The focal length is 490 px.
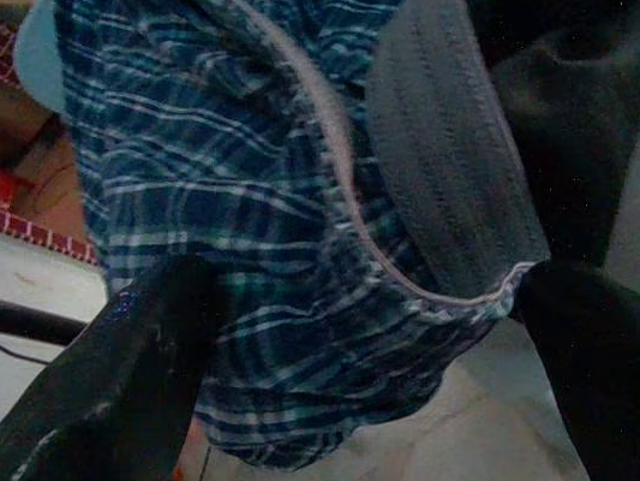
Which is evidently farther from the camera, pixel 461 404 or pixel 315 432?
pixel 461 404

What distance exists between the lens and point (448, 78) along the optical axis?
0.093m

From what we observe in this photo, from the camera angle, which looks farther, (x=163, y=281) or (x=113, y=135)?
(x=113, y=135)

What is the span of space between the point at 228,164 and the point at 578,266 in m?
0.075

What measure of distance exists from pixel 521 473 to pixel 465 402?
12.0 centimetres

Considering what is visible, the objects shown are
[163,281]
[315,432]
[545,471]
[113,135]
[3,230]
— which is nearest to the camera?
[163,281]

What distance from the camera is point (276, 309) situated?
9.6cm

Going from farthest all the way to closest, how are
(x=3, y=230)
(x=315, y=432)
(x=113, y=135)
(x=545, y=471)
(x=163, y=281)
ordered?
(x=3, y=230), (x=545, y=471), (x=113, y=135), (x=315, y=432), (x=163, y=281)

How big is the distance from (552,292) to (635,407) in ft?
0.081

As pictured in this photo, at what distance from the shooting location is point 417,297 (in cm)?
8.2

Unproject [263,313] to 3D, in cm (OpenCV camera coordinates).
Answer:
(-1.1, 1.4, 9.7)

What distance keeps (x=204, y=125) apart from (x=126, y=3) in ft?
0.171

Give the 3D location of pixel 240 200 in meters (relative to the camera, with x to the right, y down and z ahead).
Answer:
(-0.017, -0.008, 0.104)

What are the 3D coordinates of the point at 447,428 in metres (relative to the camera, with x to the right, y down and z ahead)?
(0.188, 0.277, 0.702)

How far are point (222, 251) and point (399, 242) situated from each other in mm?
37

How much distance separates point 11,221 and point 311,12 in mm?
1172

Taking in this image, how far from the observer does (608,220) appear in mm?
98

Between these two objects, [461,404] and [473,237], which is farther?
[461,404]

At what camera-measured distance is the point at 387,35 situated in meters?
0.103

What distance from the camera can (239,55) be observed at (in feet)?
0.386

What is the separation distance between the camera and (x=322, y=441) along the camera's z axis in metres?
0.107

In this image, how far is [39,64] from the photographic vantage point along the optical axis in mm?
373

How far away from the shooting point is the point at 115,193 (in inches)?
4.67
